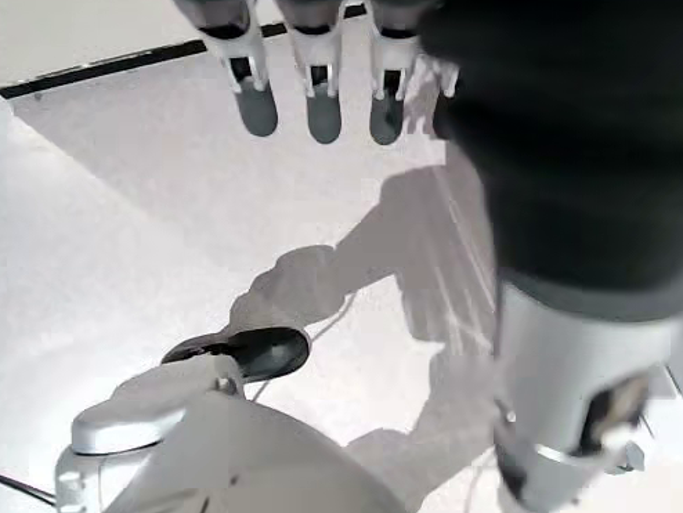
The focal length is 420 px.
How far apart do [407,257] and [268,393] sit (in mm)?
296

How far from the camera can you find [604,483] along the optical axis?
0.64m

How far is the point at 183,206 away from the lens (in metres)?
0.65

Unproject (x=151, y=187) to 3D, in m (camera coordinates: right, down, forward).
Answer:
(-0.282, -0.101, 0.647)

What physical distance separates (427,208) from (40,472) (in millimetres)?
663

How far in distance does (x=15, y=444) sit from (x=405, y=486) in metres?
0.54

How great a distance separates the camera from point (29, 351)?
0.58 metres

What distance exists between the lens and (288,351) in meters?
0.60

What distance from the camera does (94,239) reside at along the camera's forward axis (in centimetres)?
62.3

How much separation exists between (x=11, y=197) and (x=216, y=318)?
0.33 m

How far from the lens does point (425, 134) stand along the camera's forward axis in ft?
2.32

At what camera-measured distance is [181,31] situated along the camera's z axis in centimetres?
63.8

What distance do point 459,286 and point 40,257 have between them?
0.62 meters

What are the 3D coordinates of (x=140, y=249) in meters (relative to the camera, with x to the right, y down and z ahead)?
(-0.292, -0.009, 0.627)

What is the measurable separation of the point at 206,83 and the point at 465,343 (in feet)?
1.89

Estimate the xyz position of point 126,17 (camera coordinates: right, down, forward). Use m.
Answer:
(-0.280, -0.311, 0.585)

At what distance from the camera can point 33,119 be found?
64.6cm

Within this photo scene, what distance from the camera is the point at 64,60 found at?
620 millimetres
